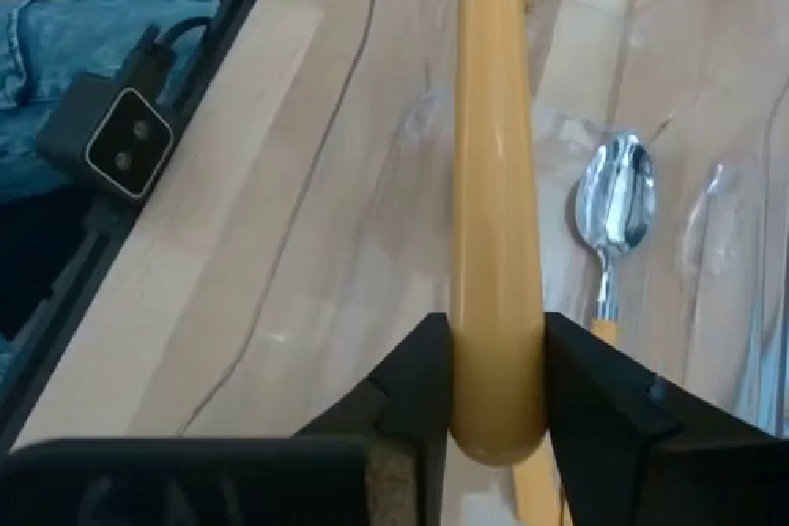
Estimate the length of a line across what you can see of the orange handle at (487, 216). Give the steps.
Physical size ≈ 1.7 cm
Edges: (454, 216), (536, 216)
Apparent size = 536 - 454 = 82 px
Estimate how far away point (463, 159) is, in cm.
11.1
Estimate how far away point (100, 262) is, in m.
0.256
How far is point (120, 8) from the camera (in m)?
0.539
